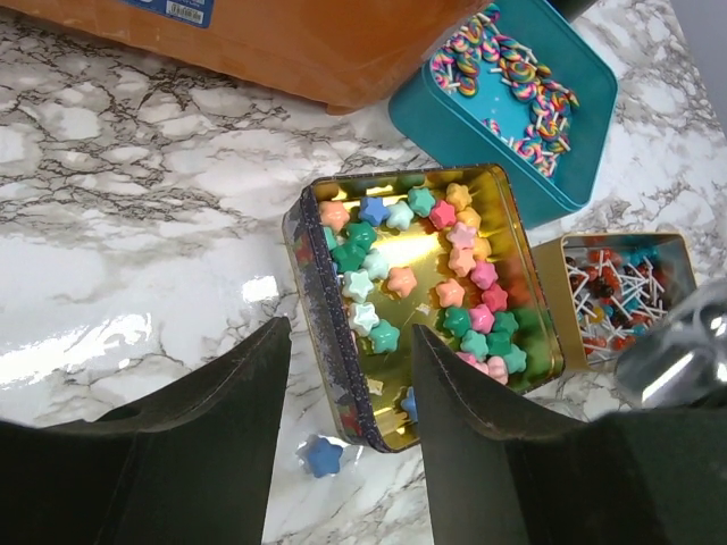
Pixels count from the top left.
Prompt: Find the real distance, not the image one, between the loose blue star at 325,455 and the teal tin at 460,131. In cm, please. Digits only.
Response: 25.8

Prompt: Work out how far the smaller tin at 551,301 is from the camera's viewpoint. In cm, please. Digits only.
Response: 37.4

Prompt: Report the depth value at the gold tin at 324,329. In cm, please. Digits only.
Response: 28.2

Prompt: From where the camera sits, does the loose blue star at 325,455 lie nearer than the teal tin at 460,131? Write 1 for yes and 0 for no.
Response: 1

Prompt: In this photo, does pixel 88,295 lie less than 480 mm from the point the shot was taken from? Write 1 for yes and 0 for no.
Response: 1

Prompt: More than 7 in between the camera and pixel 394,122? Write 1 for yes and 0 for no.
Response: 1

